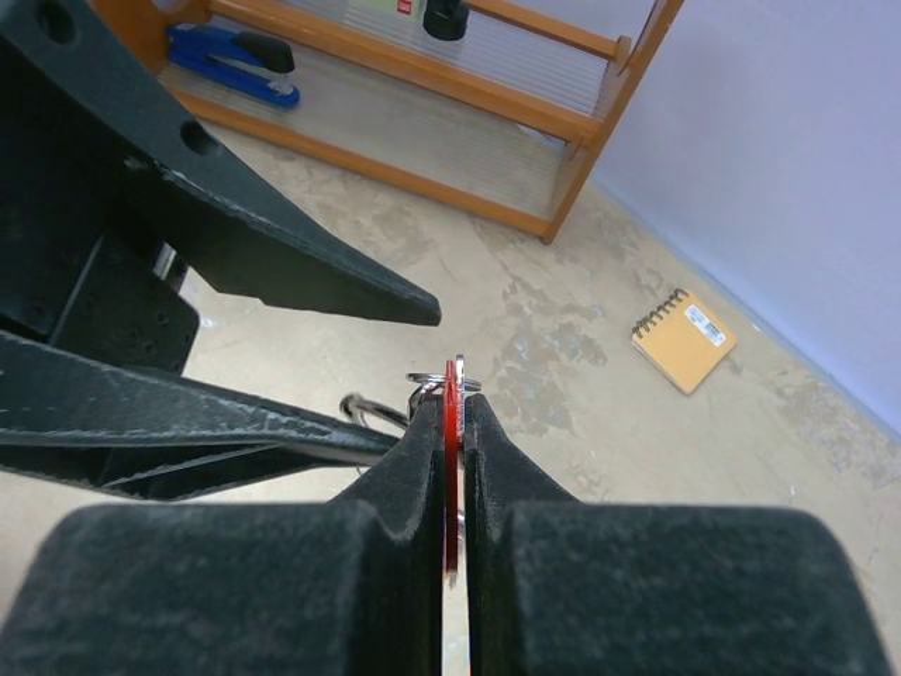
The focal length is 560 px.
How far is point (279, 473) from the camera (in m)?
0.158
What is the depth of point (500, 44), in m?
0.527
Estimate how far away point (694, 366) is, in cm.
56.9
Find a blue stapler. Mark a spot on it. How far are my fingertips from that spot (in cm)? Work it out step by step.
Where the fingertips would meet: pixel (455, 404), depth ≈ 15.0 cm
Blue stapler: pixel (248, 62), depth ≈ 60.1 cm
Ahead = object depth - fingertip depth = 60.1 - 15.0 = 45.1 cm
Right of the fingertips ≈ -23.1 cm
Down from the fingertips ≈ -32.6 cm
Distance = √(ahead² + right² + down²) = √(45.1² + (-23.1)² + (-32.6)²) = 60.3 cm
